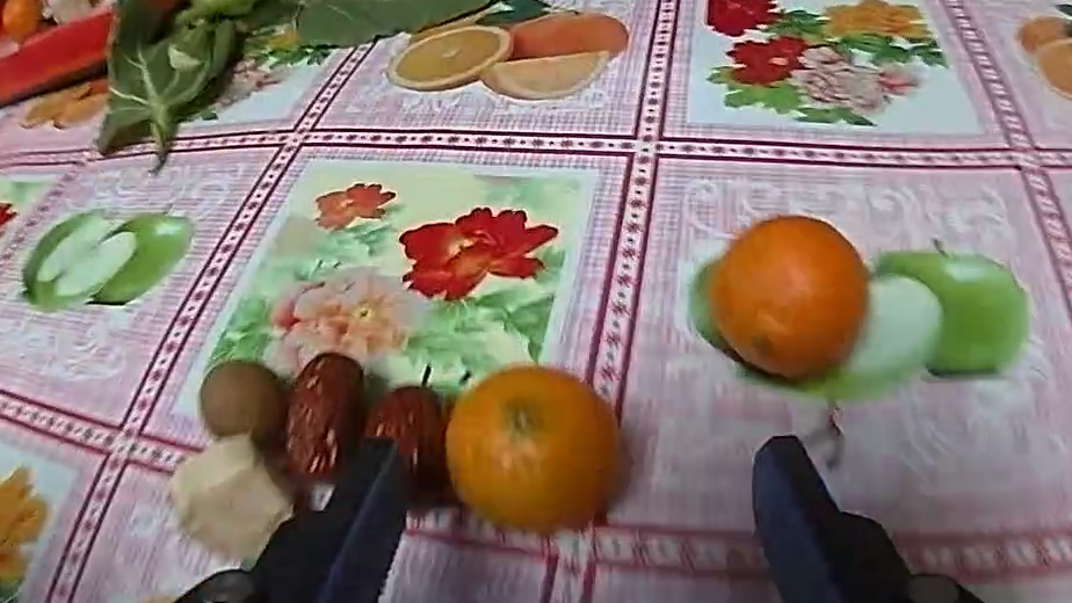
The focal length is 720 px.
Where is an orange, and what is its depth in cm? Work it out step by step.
Position in the image: (536, 445)
Opposite edges: (444, 449), (623, 449)
Span in the image = 623 - 444 = 179 px
Actual span ≈ 3.3 cm
Depth = focal length * actual span / span in the image = 720 * 3.3 / 179 = 13.3 cm
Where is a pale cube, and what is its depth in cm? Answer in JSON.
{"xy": [231, 495], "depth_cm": 12.6}
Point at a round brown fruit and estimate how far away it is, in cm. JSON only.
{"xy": [243, 399], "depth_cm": 14.2}
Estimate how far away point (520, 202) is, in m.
0.204
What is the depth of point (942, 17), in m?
0.246
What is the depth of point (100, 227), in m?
0.221
